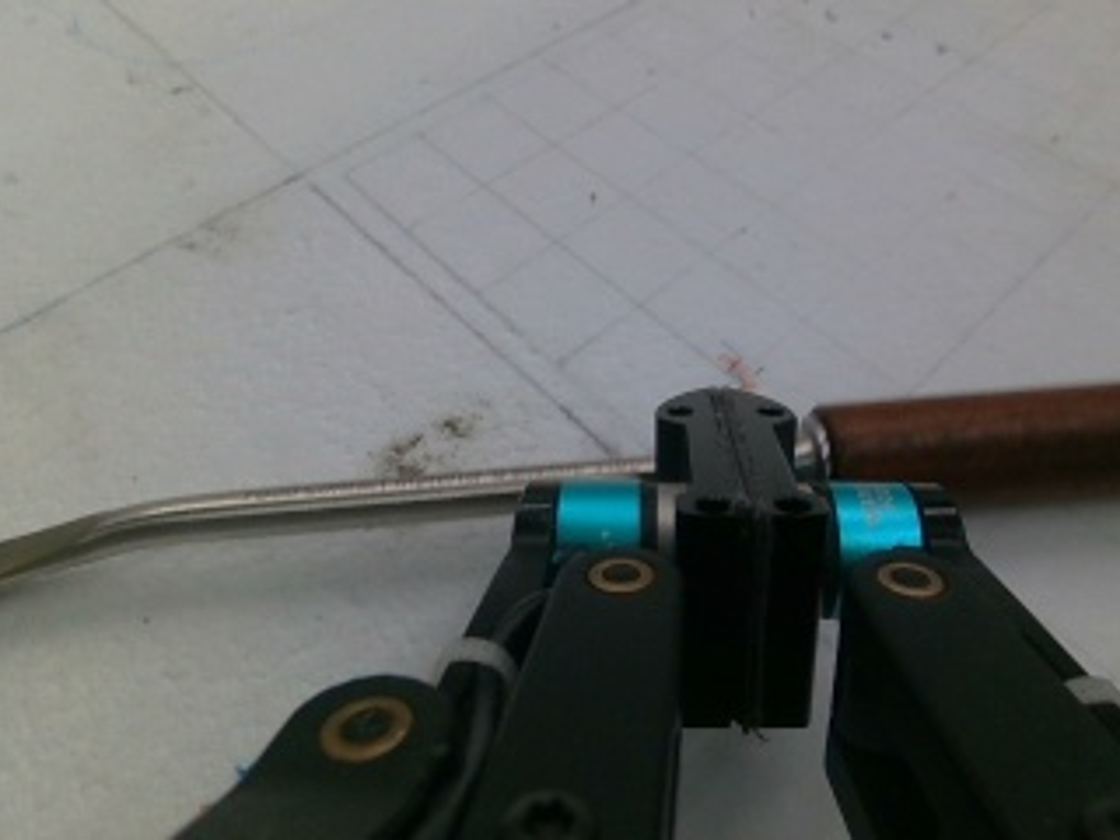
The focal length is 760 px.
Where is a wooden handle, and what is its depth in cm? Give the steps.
Pixel: (1072, 439)
Endpoints: (1096, 385), (1104, 483)
Size in the image = √((1104 − 1096)² + (483 − 385)²) = 98 px
Physical size ≈ 1.6 cm
Distance = focal length × physical size / size in the image = 760 × 1.6 / 98 = 12.4 cm
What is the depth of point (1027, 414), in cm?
11.9
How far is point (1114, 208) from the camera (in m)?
0.160
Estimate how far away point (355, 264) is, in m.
0.147
